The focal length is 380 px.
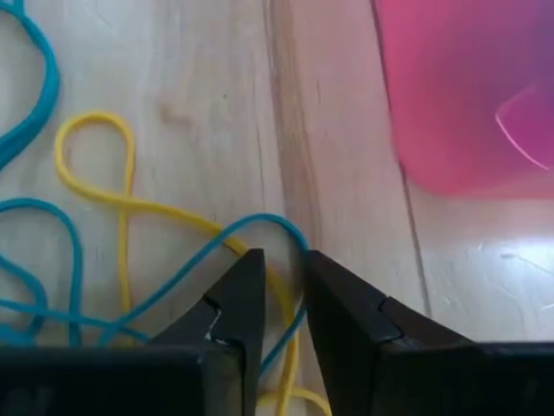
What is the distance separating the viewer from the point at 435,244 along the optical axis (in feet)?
0.43

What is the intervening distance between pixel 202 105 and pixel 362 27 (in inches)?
2.74

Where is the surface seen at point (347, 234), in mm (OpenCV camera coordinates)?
(22, 8, 121)

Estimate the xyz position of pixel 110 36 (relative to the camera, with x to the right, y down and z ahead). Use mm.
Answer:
(-51, -52, 112)

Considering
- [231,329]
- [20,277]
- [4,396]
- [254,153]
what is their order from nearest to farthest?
1. [4,396]
2. [231,329]
3. [20,277]
4. [254,153]

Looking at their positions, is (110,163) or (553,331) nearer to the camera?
(110,163)

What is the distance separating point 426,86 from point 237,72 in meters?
0.06

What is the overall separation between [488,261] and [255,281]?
9.3 cm

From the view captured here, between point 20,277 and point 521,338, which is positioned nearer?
point 20,277

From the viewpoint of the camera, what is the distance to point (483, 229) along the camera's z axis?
0.448 feet

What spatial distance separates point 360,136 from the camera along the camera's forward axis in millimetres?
130

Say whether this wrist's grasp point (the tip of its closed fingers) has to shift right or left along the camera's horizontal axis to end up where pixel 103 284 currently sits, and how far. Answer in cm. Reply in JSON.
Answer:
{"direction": "left", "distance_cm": 5.1}

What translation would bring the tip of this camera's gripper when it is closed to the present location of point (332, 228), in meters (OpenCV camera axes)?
(0.013, -0.012, 0.010)

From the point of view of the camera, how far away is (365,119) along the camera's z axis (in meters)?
0.13

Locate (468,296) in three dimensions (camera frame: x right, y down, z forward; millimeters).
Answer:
(64, 30, 129)

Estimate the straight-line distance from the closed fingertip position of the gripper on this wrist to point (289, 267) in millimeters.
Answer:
4

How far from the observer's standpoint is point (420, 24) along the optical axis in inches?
4.59

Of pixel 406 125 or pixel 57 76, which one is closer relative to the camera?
pixel 57 76

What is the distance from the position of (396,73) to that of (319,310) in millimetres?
87

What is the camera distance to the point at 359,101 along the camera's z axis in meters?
0.13

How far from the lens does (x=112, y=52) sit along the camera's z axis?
111 millimetres

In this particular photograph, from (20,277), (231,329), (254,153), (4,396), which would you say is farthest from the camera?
(254,153)

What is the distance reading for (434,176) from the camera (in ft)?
0.40

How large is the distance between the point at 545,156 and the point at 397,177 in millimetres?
51

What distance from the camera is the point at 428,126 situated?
11.5cm

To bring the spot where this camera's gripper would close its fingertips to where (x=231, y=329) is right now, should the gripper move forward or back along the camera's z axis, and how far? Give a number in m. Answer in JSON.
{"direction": "back", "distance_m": 0.048}

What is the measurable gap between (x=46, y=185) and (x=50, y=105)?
0.89 inches
